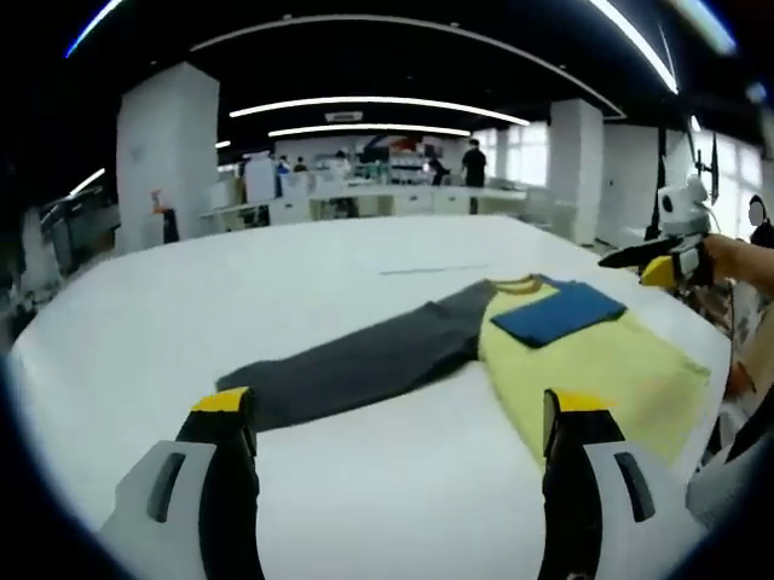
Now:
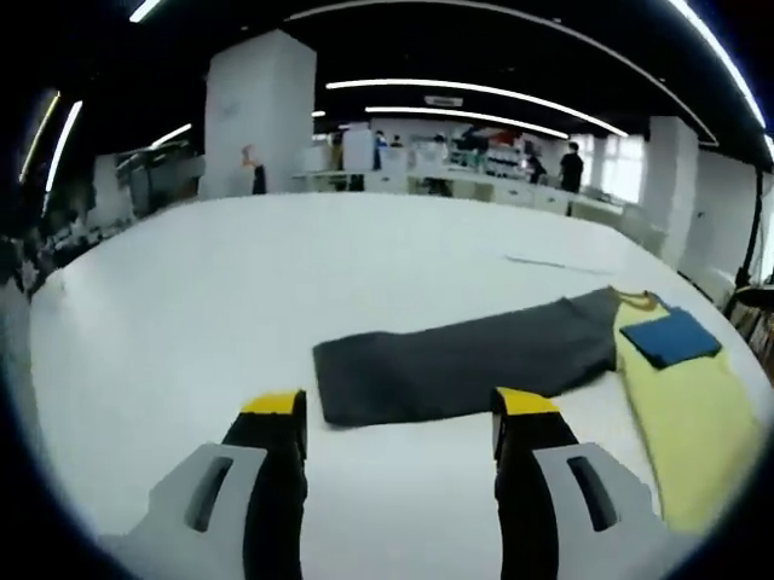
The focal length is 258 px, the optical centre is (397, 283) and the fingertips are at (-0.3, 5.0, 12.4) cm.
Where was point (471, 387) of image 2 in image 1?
[332, 395]
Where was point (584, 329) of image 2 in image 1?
[447, 327]
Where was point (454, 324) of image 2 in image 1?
[336, 339]
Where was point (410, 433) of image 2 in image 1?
[286, 435]
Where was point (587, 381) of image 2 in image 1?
[444, 374]
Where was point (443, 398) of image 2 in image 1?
[310, 406]
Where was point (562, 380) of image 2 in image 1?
[417, 377]
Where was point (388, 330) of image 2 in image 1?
[271, 358]
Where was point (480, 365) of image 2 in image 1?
[342, 375]
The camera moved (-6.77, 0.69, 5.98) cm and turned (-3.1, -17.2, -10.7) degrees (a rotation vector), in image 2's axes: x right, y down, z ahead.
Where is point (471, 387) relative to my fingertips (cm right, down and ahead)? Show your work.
Match in image 1: (332, 395)
Lens distortion: too large to triangulate
Estimated depth ~ 18.3 cm
Right of the camera ~ 5.7 cm
Down from the camera ~ 8.1 cm
Offset = (right, down, depth) - fingertips = (5.7, 8.1, 18.3) - (-0.3, 5.0, 12.4) = (6.0, 3.1, 5.9) cm
Would the fingertips close on that exact spot? no
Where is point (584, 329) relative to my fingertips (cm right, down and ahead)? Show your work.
Match in image 1: (447, 327)
Lens distortion: too large to triangulate
Estimated depth ~ 24.0 cm
Right of the camera ~ 22.0 cm
Down from the camera ~ 5.4 cm
Offset = (right, down, depth) - fingertips = (22.0, 5.4, 24.0) - (-0.3, 5.0, 12.4) = (22.3, 0.4, 11.6) cm
Would the fingertips close on that exact spot? no
